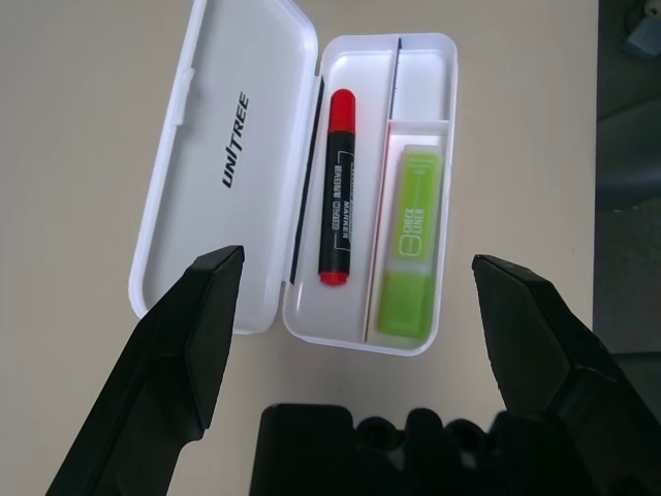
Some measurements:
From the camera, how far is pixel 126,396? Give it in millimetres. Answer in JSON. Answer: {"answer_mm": 68}
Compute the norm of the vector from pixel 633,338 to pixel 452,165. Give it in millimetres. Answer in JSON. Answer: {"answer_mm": 800}
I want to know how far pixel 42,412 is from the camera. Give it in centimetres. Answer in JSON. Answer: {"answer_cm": 26.1}
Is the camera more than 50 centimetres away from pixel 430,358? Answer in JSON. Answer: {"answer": false}
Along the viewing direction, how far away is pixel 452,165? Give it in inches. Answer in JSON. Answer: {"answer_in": 9.6}
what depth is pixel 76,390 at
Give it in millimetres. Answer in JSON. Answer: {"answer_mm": 259}
